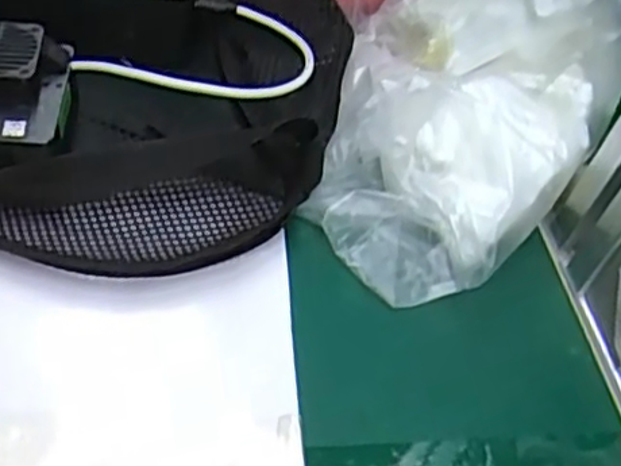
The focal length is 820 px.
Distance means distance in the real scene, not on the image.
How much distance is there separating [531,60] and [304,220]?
0.14 meters

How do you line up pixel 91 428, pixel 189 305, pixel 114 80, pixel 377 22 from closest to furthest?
1. pixel 91 428
2. pixel 189 305
3. pixel 114 80
4. pixel 377 22

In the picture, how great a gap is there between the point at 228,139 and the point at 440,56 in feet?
0.40

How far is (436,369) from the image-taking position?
13.97 inches

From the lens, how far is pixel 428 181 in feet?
1.25

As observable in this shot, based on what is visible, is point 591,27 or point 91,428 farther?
point 591,27

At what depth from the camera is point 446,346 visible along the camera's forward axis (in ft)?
1.18

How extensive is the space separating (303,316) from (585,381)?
12.0cm

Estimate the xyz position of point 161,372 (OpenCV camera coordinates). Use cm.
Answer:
(-5.9, 5.5, 32.0)

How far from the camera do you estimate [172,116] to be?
0.39 metres

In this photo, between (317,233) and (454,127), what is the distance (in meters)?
0.08

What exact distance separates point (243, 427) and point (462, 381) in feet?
0.33

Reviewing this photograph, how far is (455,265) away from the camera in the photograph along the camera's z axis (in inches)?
14.41

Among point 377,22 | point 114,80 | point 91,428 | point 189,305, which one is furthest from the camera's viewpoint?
point 377,22

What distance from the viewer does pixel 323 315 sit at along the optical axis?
37.2cm

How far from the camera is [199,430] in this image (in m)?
0.30

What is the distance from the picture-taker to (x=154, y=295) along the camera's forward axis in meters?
0.35

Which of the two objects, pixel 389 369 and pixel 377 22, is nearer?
pixel 389 369

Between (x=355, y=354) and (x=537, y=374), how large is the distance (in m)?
0.07

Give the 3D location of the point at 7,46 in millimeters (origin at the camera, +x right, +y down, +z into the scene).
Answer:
(-142, -88, 369)

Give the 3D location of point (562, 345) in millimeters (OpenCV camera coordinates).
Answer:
(105, 47, 362)

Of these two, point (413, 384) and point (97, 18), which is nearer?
point (413, 384)

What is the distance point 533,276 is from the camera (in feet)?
1.23
